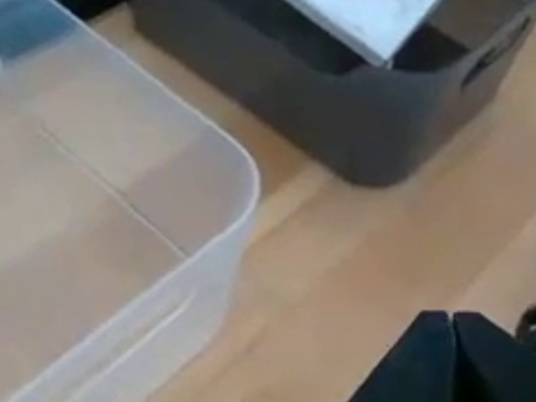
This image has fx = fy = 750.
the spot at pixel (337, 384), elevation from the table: 0.0 cm
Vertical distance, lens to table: 27.0 cm
